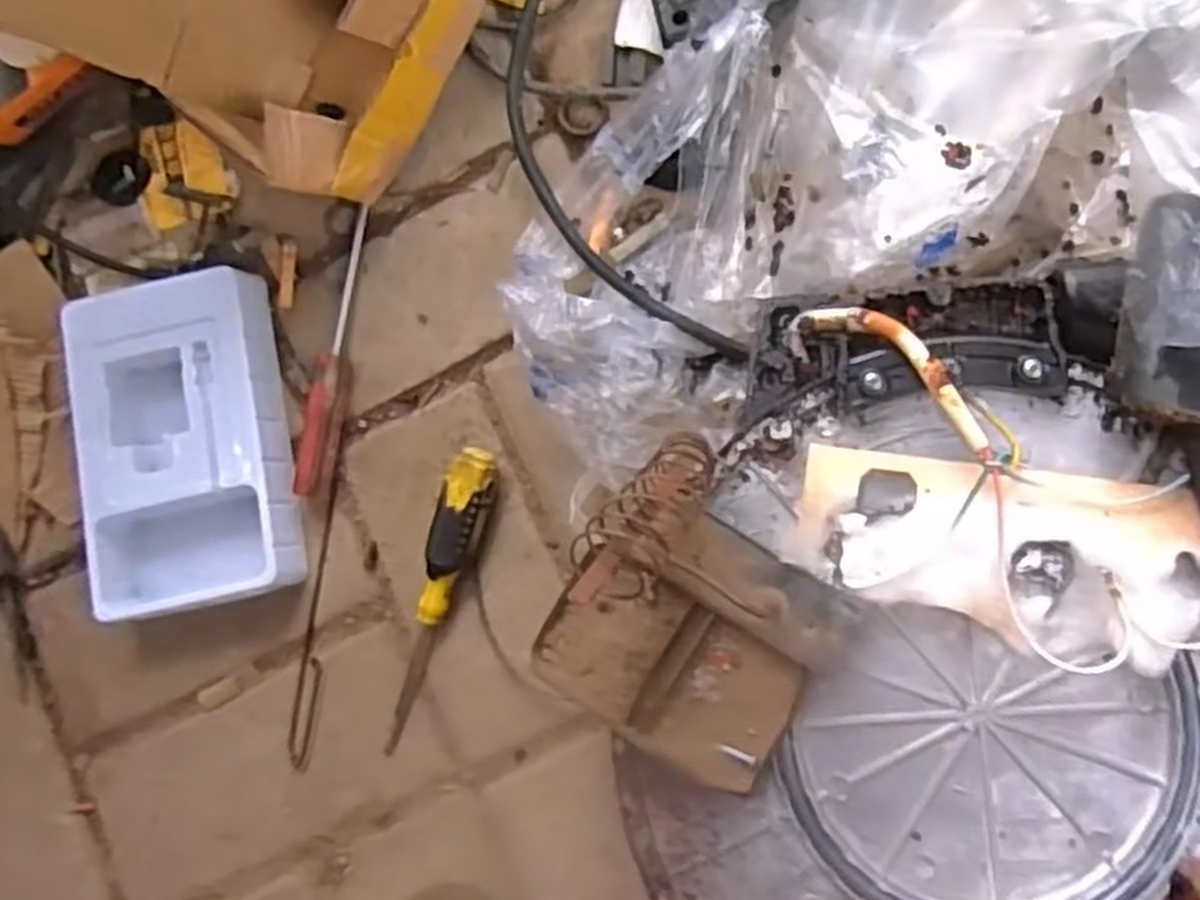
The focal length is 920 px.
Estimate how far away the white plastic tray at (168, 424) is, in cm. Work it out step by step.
Edge pixels: (155, 280), (204, 608)
Real size across the view ≈ 18.3 cm
Size in the image = sqrt((204 - 155)^2 + (608 - 280)^2) = 332 px
Depth = focal length * real size / size in the image = 920 * 18.3 / 332 = 50.7 cm
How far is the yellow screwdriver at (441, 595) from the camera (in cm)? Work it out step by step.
Edge pixels: (480, 447), (392, 754)
Real size across the view ≈ 16.9 cm
Size in the image = sqrt((480 - 392)^2 + (754 - 447)^2) = 319 px
Depth = focal length * real size / size in the image = 920 * 16.9 / 319 = 48.7 cm
